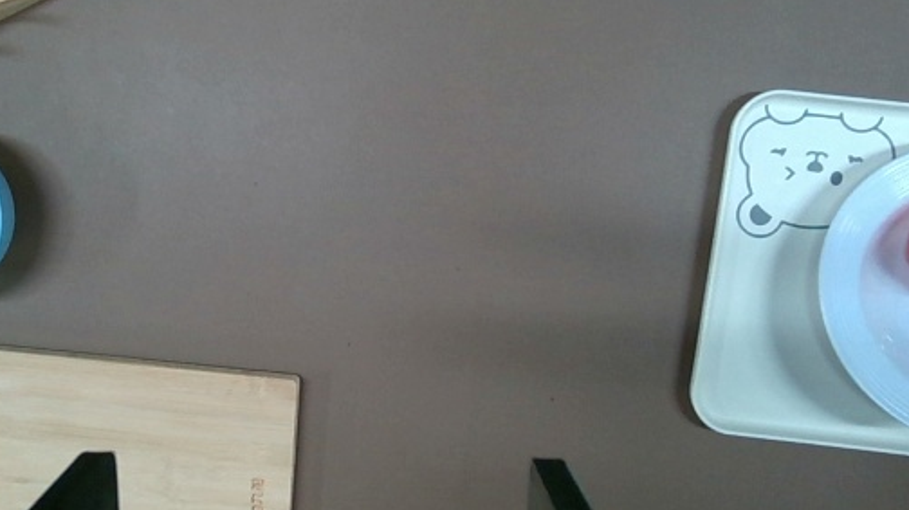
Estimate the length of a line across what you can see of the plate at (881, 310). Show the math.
Real size ~ 18.0 cm
Edge pixels: (879, 170), (879, 404)
Size in the image = 404 - 170 = 234 px
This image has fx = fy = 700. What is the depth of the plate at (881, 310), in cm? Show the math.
Depth = focal length * real size / size in the image = 700 * 18.0 / 234 = 53.8 cm
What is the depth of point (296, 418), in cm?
55.8
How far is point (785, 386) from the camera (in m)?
0.542
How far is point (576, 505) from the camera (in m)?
0.128
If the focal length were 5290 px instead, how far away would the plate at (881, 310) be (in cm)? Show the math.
Depth = focal length * real size / size in the image = 5290 * 18.0 / 234 = 406.9 cm
